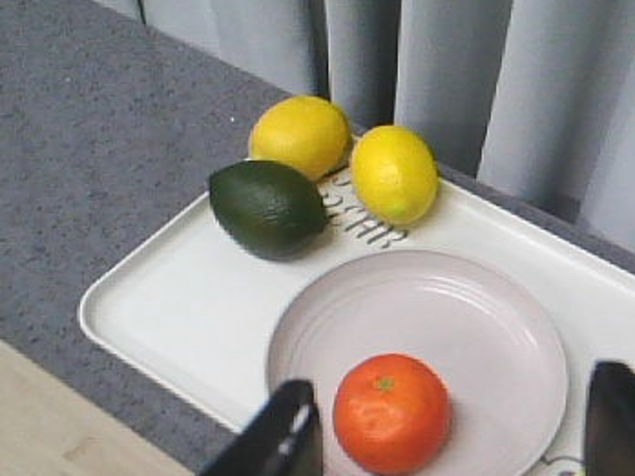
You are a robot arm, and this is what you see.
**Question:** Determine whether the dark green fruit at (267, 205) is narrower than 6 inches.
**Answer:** Yes.

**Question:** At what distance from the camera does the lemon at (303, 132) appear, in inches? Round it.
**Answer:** 27 inches.

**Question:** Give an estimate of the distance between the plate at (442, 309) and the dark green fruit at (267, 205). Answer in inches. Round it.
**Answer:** 6 inches.

